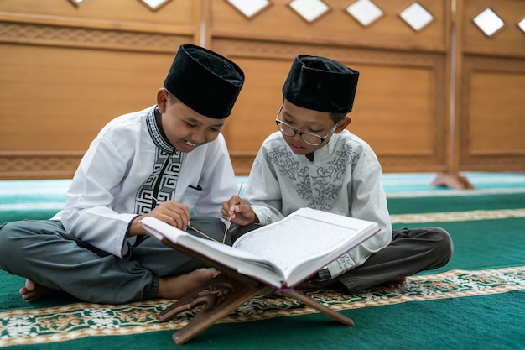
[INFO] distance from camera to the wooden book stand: 5.5 ft
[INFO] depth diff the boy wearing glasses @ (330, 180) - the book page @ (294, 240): 1.3 ft
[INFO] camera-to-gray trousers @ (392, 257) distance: 6.6 ft
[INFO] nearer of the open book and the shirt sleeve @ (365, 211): The open book
